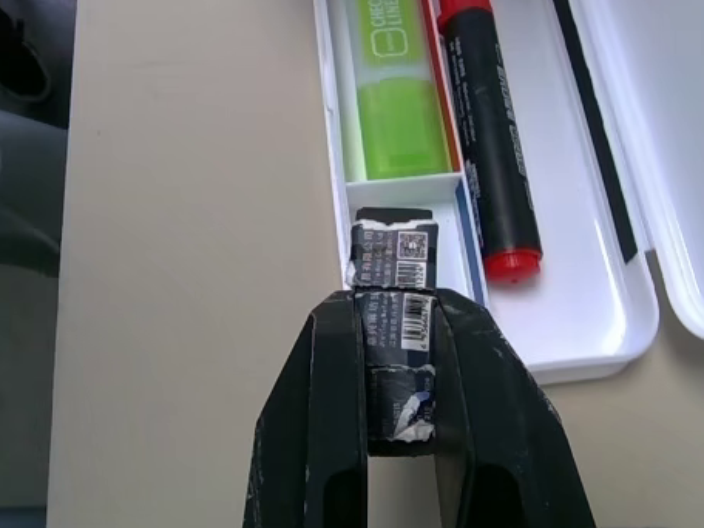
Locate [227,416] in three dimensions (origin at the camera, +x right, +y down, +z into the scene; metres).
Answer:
(-0.036, 0.044, 0.175)

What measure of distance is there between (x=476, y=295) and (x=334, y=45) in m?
0.104

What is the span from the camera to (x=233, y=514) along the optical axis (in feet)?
0.542

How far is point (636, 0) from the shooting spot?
0.189 meters

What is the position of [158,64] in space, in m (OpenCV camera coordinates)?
(-0.071, -0.073, 0.221)

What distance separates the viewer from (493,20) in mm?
202

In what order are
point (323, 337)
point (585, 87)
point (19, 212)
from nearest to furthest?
point (323, 337)
point (585, 87)
point (19, 212)

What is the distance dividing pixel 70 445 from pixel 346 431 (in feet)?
0.409

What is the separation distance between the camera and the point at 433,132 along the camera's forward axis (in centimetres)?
18.5

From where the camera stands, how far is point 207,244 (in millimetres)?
194

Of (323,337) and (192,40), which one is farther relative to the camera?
(192,40)

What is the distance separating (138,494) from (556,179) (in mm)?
156

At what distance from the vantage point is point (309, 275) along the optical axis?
18.9 centimetres

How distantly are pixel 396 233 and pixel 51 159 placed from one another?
0.324m

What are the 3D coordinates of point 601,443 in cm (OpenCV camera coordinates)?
(7.0, 5.1, 16.9)

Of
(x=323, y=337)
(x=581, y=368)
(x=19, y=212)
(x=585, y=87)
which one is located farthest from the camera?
(x=19, y=212)

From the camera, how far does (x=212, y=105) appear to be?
8.40 inches

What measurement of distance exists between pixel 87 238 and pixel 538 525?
0.561 ft

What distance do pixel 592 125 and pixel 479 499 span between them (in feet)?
0.488

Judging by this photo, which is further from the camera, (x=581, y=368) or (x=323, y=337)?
(x=581, y=368)

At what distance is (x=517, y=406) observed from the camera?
0.089 metres

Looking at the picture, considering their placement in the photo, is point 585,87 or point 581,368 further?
point 585,87

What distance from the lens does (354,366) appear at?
96 millimetres
